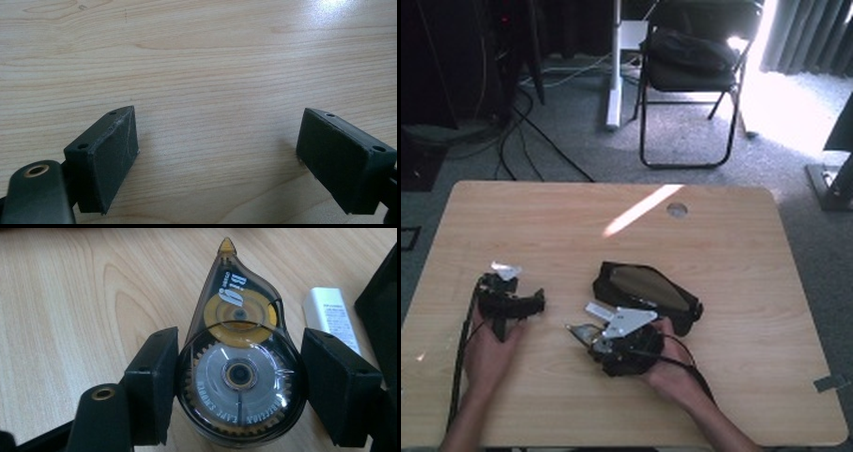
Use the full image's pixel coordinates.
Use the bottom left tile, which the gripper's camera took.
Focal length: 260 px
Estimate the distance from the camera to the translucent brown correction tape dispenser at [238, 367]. It's roughly 8.5 cm from the lens.
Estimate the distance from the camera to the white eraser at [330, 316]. It's roughly 14.8 cm from the lens.
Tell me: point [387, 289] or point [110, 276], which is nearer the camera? Point [387, 289] is the nearer one.
